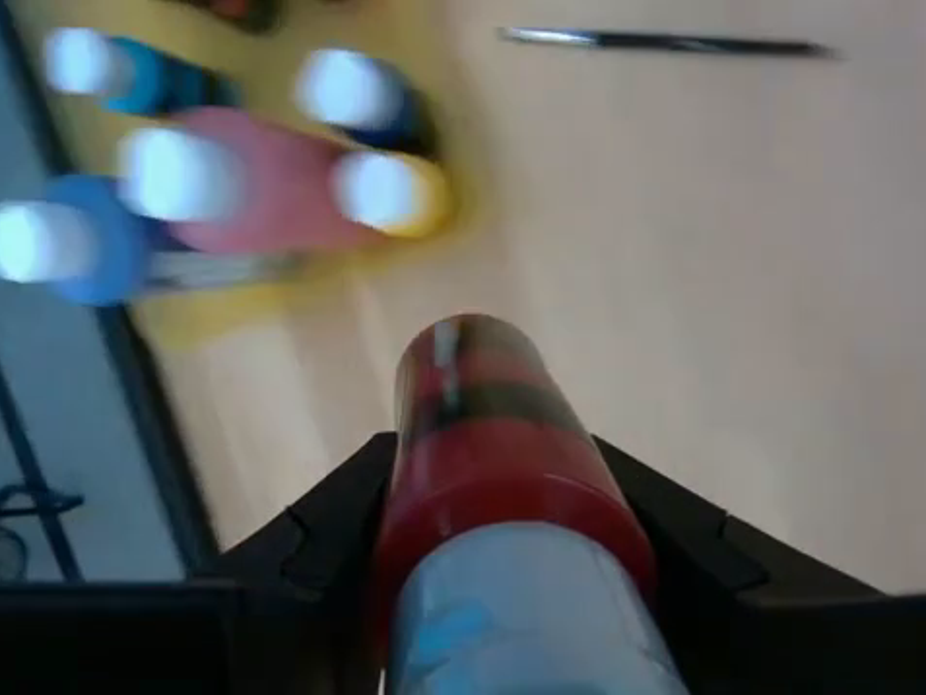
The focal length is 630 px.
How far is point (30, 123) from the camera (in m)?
0.385
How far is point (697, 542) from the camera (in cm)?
6.8
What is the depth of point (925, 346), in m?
0.278
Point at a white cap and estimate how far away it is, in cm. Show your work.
Location: (183, 183)
Endpoints: (182, 132), (182, 220)
Span in pixels = 220 − 132 = 88 px
Physical span ≈ 2.7 cm
Depth = focal length × physical span / span in pixels = 630 × 2.7 / 88 = 19.3 cm
